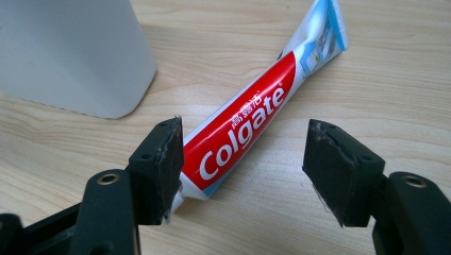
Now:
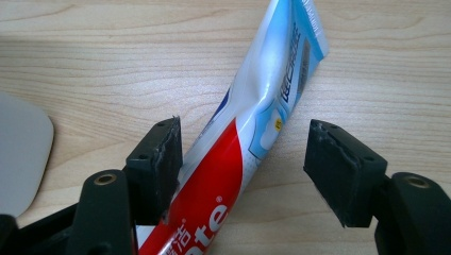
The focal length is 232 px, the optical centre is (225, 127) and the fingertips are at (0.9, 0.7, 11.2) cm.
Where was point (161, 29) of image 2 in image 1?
[234, 26]
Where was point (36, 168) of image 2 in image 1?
[138, 92]
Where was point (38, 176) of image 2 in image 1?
[139, 97]
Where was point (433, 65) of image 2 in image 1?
[421, 60]
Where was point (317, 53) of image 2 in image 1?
[340, 44]
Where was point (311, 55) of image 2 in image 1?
[336, 42]
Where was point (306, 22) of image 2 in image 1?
[335, 20]
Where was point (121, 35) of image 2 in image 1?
[207, 27]
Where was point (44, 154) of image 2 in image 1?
[145, 85]
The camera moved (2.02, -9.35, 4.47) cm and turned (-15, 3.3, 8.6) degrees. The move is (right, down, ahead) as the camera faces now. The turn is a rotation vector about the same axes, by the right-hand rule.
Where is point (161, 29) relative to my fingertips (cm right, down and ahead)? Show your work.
Match in image 1: (234, 26)
Lens distortion: small
With the camera's turn undone = (234, 26) rotated by (15, -3.3, -8.6) degrees = (198, -57)
Disparity in y = -57 - 29 = -86 px
Pixels from centre = -57 - 127 = -184 px
Depth = (focal length × move down - pixels from centre × move ahead) / disparity = (232 × (-9.35) - (-184) × 4.47) / (-86) = (-2169.2 - (-822.48)) / (-86) = -1346.72 / (-86) = 15.7 cm
Right of the camera = (x - centre x) × depth / focal length = (161 - 225) × 15.7 / 232 = -4.3 cm
Down from the camera = (y - centre y) × depth / focal length = (29 - 127) × 15.7 / 232 = -6.6 cm
From the fingertips = (right, down, depth) - fingertips = (-4.3, -6.6, 15.7) - (0.9, 0.7, 11.2) = (-5.2, -7.3, 4.5) cm
Is that point where the fingertips would close? no
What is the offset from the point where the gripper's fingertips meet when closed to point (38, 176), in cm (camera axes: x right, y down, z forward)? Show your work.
Match in image 1: (139, 97)
Lens distortion: small
With the camera's turn undone = (139, 97) rotated by (15, -3.3, -8.6) degrees = (109, 46)
Disparity in y = 46 - 176 = -130 px
Pixels from centre = 46 - 127 = -81 px
Depth = (focal length × move down - pixels from centre × move ahead) / disparity = (232 × (-9.35) - (-81) × 4.47) / (-130) = (-2169.2 - (-362.07)) / (-130) = -1807.13 / (-130) = 13.9 cm
Right of the camera = (x - centre x) × depth / focal length = (38 - 225) × 13.9 / 232 = -11.2 cm
Down from the camera = (y - centre y) × depth / focal length = (176 - 127) × 13.9 / 232 = 2.9 cm
From the fingertips = (right, down, depth) - fingertips = (-11.2, 2.9, 13.9) - (0.9, 0.7, 11.2) = (-12.1, 2.2, 2.7) cm
Is that point where the fingertips would close? no
